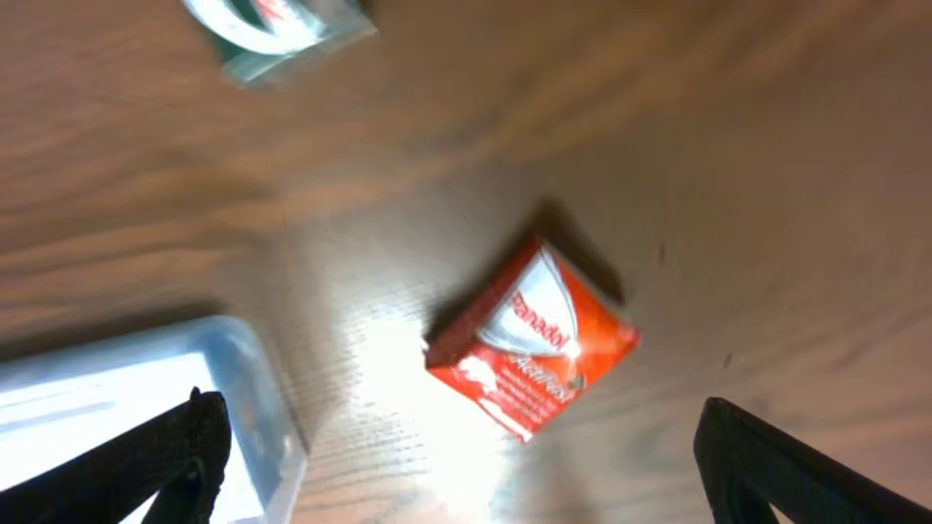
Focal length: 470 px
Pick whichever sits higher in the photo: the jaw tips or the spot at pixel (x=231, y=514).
In the photo, the jaw tips appear higher than the spot at pixel (x=231, y=514).
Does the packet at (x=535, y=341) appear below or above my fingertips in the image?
In the image, the packet at (x=535, y=341) is above the fingertips.
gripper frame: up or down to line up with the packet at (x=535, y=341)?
It's down in the gripper's frame.
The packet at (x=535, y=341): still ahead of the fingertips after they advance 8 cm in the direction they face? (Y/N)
Y
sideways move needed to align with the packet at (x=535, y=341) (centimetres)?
Roughly 3.4 cm to the right.
